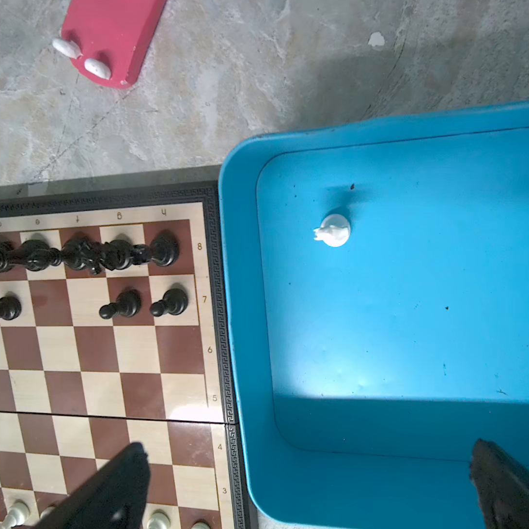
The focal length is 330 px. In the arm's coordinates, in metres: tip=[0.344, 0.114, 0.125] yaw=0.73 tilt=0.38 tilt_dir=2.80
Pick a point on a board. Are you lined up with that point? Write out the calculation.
Board: pixel (29, 396)
Going straight down, the gripper lands at: (338, 333)
Gap right in the image ≈ -0.226 m
Gap up in the image ≈ -0.054 m
Image right, in the arm's axes = (cos(yaw), sin(yaw)) = (cos(0.73), sin(0.73)) = (0.745, 0.667)
Image up, in the arm's axes = (-sin(yaw), cos(yaw)) = (-0.667, 0.745)
Move = gap right * image right + gap up * image up = -0.226 * (0.745, 0.667) + (-0.054) * (-0.667, 0.745) = (-0.132, -0.191) m
Goal = tip + move = (0.344, 0.114) + (-0.132, -0.191) = (0.212, -0.077) m
Length of the move = sqrt((-0.132)^2 + (-0.191)^2) = 0.232 m
Lined up (within 0.02 m)? 0.232 >= 0.02, so no
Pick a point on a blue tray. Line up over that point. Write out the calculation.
Blue tray: pixel (487, 317)
Going straight down, the gripper lands at: (338, 333)
Gap right in the image ≈ 0.086 m
Gap up in the image ≈ 0.013 m
Image right, in the arm's axes = (cos(yaw), sin(yaw)) = (cos(0.73), sin(0.73)) = (0.745, 0.667)
Image up, in the arm's axes = (-sin(yaw), cos(yaw)) = (-0.667, 0.745)
Move = gap right * image right + gap up * image up = 0.086 * (0.745, 0.667) + 0.013 * (-0.667, 0.745) = (0.055, 0.067) m
Goal = tip + move = (0.344, 0.114) + (0.055, 0.067) = (0.399, 0.181) m
Length of the move = sqrt(0.055^2 + 0.067^2) = 0.087 m
Lined up already (within 0.02 m)? 0.087 >= 0.02, so no
